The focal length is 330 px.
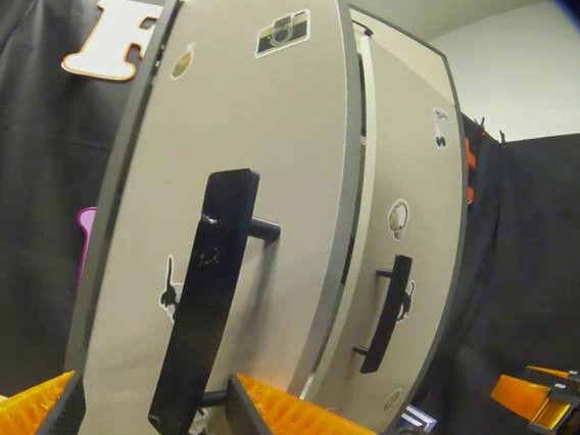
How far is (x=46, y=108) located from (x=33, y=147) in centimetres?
11.0

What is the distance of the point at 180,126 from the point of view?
0.25 m

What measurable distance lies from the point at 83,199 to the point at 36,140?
0.19m

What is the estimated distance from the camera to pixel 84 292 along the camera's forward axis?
10.50 inches

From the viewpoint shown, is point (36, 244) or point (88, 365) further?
point (36, 244)

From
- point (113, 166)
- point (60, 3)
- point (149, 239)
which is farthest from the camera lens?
point (60, 3)

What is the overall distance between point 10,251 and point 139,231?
19.41 inches

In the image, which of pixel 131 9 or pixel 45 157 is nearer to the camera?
pixel 45 157

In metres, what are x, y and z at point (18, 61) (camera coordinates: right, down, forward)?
(-0.578, -0.451, 0.489)

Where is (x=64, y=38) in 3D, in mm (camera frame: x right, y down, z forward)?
(-491, -534, 555)

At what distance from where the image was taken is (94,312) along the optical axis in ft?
0.88

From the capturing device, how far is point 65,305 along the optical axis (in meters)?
0.53

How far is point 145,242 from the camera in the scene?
0.795 feet

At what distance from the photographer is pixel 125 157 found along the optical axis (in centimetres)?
29.4

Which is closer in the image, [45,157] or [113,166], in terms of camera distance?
[113,166]

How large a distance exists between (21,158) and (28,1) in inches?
21.73

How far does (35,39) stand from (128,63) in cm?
28.1

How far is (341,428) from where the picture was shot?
0.305ft

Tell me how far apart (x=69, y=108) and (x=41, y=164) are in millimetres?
160

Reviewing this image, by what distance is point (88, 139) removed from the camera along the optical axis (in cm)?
57.1

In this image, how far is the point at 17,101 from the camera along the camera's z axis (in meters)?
0.49

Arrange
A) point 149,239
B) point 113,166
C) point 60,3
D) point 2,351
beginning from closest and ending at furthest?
point 149,239 < point 113,166 < point 2,351 < point 60,3

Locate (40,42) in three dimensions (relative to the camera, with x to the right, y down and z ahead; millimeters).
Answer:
(-552, -530, 527)
